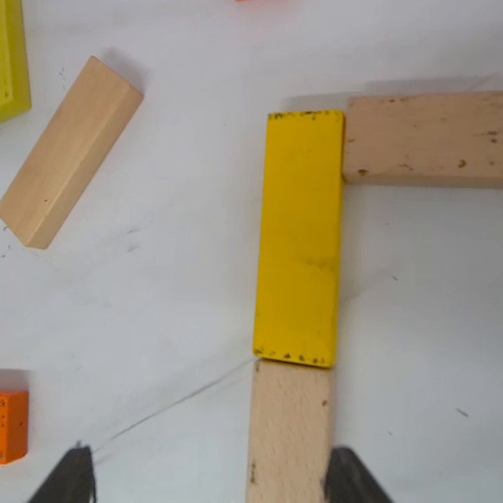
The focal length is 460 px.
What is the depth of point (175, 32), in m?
0.222
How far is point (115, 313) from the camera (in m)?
0.212
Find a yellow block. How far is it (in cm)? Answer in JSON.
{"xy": [295, 331], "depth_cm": 16.6}
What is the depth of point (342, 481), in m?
0.156
